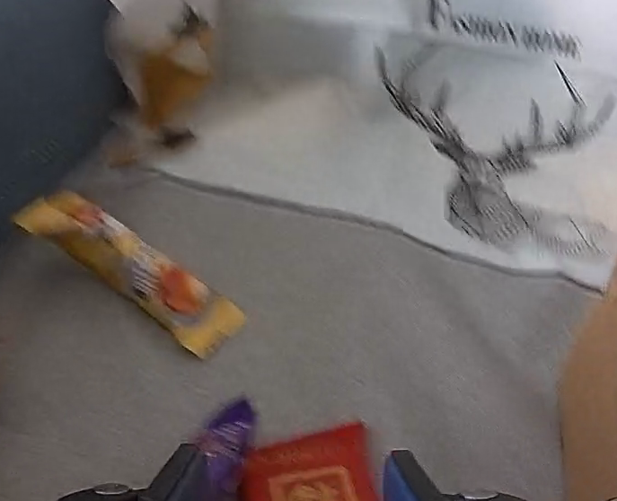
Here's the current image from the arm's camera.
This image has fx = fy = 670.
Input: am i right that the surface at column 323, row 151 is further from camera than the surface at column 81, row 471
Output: yes
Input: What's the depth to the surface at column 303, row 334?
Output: about 324 mm
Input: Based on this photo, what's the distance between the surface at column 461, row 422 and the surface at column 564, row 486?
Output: about 55 mm
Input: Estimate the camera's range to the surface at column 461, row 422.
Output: about 287 mm
